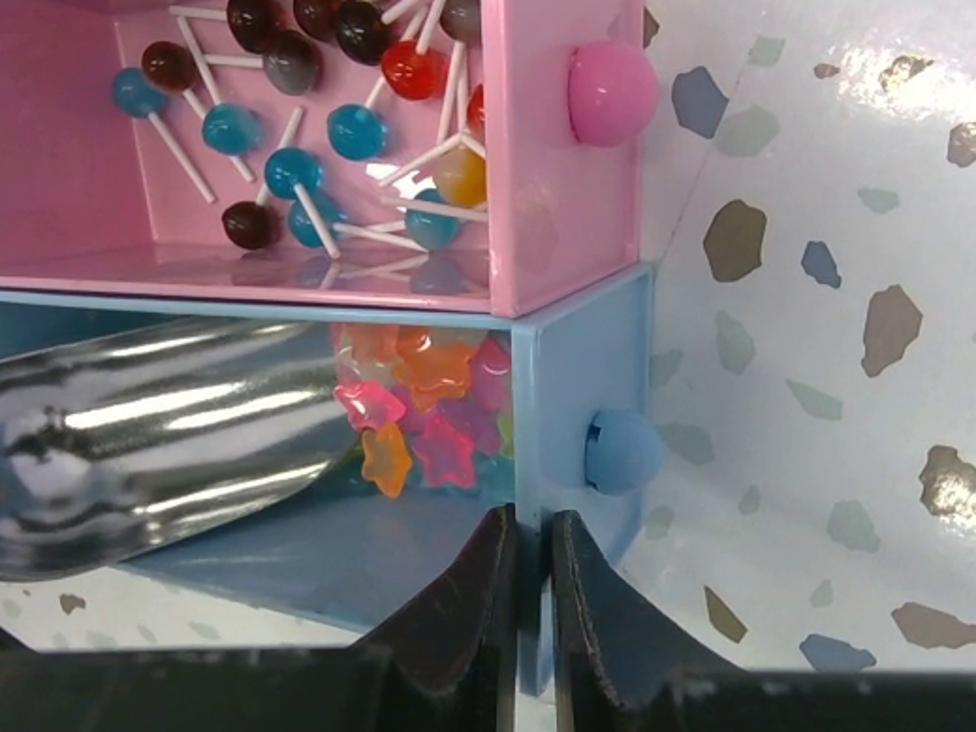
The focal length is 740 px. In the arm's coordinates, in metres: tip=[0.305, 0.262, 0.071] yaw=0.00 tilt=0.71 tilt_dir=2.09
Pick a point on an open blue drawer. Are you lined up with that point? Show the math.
Open blue drawer: at (583, 352)
Going straight down, the gripper lands at: (623, 448)
Offset right in the image ~ 0.006 m, ignoring height (the point only appears left of the landing spot because of the viewpoint)
Offset up in the image ~ 0.035 m
Image right, in the arm's axes = (cos(yaw), sin(yaw)) = (cos(0.00), sin(0.00)) = (1.000, 0.000)
Image up, in the arm's axes = (-sin(yaw), cos(yaw)) = (0.000, 1.000)
Move = offset right * image right + offset up * image up = 0.006 * (1.000, 0.000) + 0.035 * (0.000, 1.000) = (0.006, 0.035) m
Target = tip + move = (0.305, 0.262) + (0.006, 0.035) = (0.311, 0.297) m
Distance to move = sqrt(0.006**2 + 0.035**2) = 0.036 m
Lined up (within 0.02 m)? 0.036 >= 0.02, so no
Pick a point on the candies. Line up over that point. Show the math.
Candies: at (418, 399)
Going straight down, the gripper lands at: (623, 448)
Offset right in the image ~ -0.048 m
Offset up in the image ~ 0.015 m
Image right, in the arm's axes = (cos(yaw), sin(yaw)) = (cos(0.00), sin(0.00)) = (1.000, 0.000)
Image up, in the arm's axes = (-sin(yaw), cos(yaw)) = (0.000, 1.000)
Move = offset right * image right + offset up * image up = -0.048 * (1.000, 0.000) + 0.015 * (0.000, 1.000) = (-0.048, 0.015) m
Target = tip + move = (0.305, 0.262) + (-0.048, 0.015) = (0.257, 0.277) m
Distance to move = sqrt((-0.048)**2 + 0.015**2) = 0.050 m
Lined up before moving (within 0.02 m)? 0.050 >= 0.02, so no
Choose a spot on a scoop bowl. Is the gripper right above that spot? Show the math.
Scoop bowl: at (132, 456)
Going straight down, the gripper lands at: (623, 448)
Offset right in the image ~ -0.108 m
Offset up in the image ~ 0.004 m
Image right, in the arm's axes = (cos(yaw), sin(yaw)) = (cos(0.00), sin(0.00)) = (1.000, 0.000)
Image up, in the arm's axes = (-sin(yaw), cos(yaw)) = (0.000, 1.000)
Move = offset right * image right + offset up * image up = -0.108 * (1.000, 0.000) + 0.004 * (0.000, 1.000) = (-0.108, 0.004) m
Target = tip + move = (0.305, 0.262) + (-0.108, 0.004) = (0.197, 0.266) m
Distance to move = sqrt((-0.108)**2 + 0.004**2) = 0.108 m
Lined up (within 0.02 m)? 0.108 >= 0.02, so no
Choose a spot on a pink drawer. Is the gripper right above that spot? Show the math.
Pink drawer: at (583, 183)
Going straight down, the gripper lands at: (623, 448)
Offset right in the image ~ 0.001 m
Offset up in the image ~ 0.067 m
Image right, in the arm's axes = (cos(yaw), sin(yaw)) = (cos(0.00), sin(0.00)) = (1.000, 0.000)
Image up, in the arm's axes = (-sin(yaw), cos(yaw)) = (0.000, 1.000)
Move = offset right * image right + offset up * image up = 0.001 * (1.000, 0.000) + 0.067 * (0.000, 1.000) = (0.001, 0.067) m
Target = tip + move = (0.305, 0.262) + (0.001, 0.067) = (0.306, 0.329) m
Distance to move = sqrt(0.001**2 + 0.067**2) = 0.067 m
Lined up (within 0.02 m)? 0.067 >= 0.02, so no
